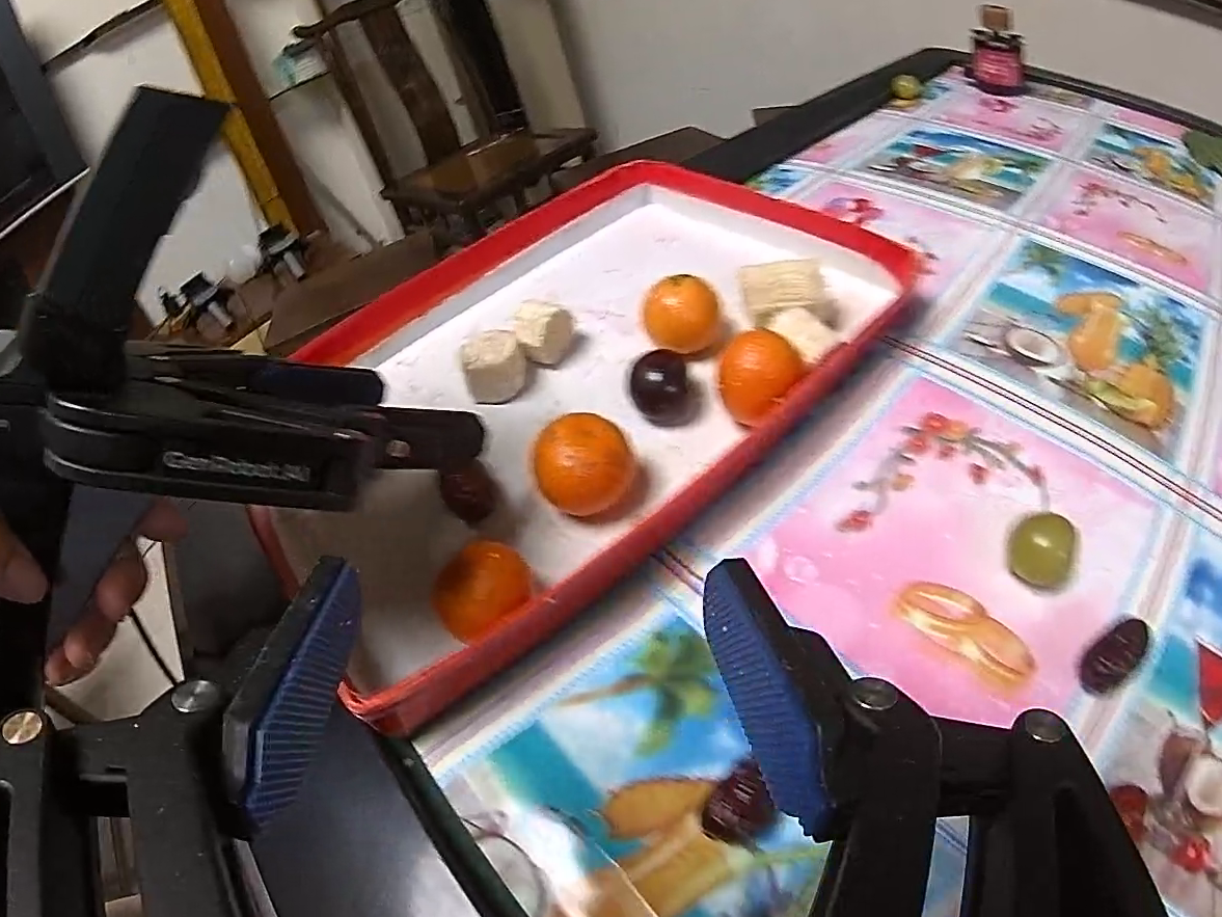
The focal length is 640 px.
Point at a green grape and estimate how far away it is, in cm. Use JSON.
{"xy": [1039, 542], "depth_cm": 14.7}
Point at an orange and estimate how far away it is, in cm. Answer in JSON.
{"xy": [584, 463], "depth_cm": 21.4}
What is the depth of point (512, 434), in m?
0.276
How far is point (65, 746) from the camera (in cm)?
6.3
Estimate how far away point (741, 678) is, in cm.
9.2
